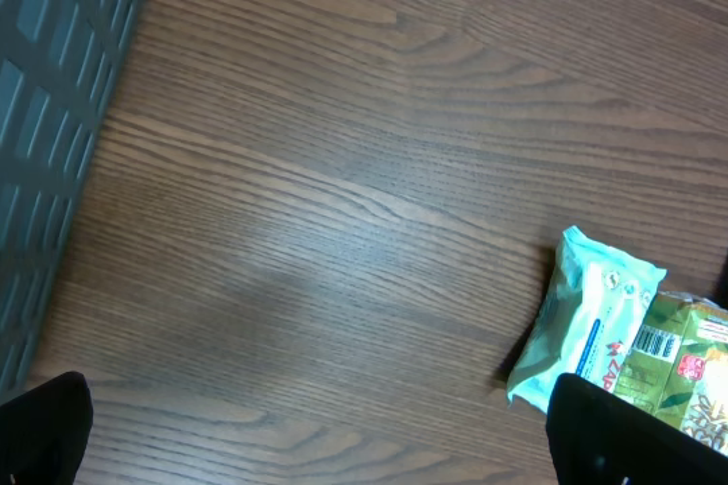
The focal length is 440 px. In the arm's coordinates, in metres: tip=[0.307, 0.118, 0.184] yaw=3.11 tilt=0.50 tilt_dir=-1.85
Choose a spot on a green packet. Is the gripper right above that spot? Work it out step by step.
Green packet: at (680, 379)
Going straight down, the gripper lands at: (271, 302)
Error right in the image ~ 0.274 m
Error up in the image ~ -0.050 m
Image right, in the arm's axes = (cos(yaw), sin(yaw)) = (cos(3.11), sin(3.11)) = (-1.000, 0.032)
Image up, in the arm's axes = (-sin(yaw), cos(yaw)) = (-0.032, -1.000)
Move = error right * image right + error up * image up = 0.274 * (-1.000, 0.032) + (-0.050) * (-0.032, -1.000) = (-0.272, 0.059) m
New position = tip + move = (0.307, 0.118) + (-0.272, 0.059) = (0.035, 0.177) m
Length of the move = sqrt((-0.272)**2 + 0.059**2) = 0.278 m
Lined up (within 0.02 m)? 0.278 >= 0.02, so no
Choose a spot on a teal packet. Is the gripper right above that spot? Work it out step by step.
Teal packet: at (604, 282)
Going straight down, the gripper lands at: (271, 302)
Error right in the image ~ 0.214 m
Error up in the image ~ 0.015 m
Image right, in the arm's axes = (cos(yaw), sin(yaw)) = (cos(3.11), sin(3.11)) = (-1.000, 0.032)
Image up, in the arm's axes = (-sin(yaw), cos(yaw)) = (-0.032, -1.000)
Move = error right * image right + error up * image up = 0.214 * (-1.000, 0.032) + 0.015 * (-0.032, -1.000) = (-0.214, -0.008) m
New position = tip + move = (0.307, 0.118) + (-0.214, -0.008) = (0.093, 0.110) m
Length of the move = sqrt((-0.214)**2 + (-0.008)**2) = 0.214 m
Lined up (within 0.02 m)? 0.214 >= 0.02, so no
